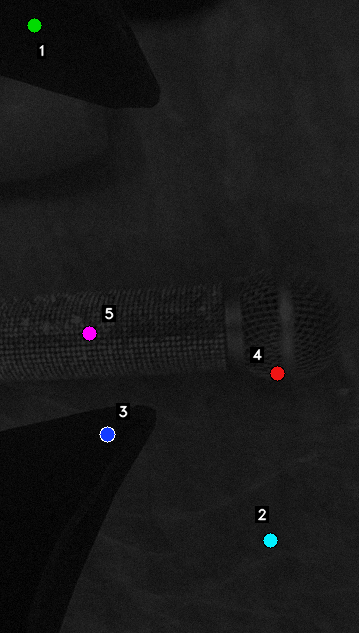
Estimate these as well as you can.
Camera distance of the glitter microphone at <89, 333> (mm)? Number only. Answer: 220
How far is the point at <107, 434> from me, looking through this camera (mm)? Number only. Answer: 127
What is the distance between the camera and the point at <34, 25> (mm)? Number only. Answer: 99
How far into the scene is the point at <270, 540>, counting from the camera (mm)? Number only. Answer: 251
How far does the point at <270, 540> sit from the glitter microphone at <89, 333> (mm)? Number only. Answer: 133
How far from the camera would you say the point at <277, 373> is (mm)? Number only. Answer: 206
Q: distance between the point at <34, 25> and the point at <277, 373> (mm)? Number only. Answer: 151
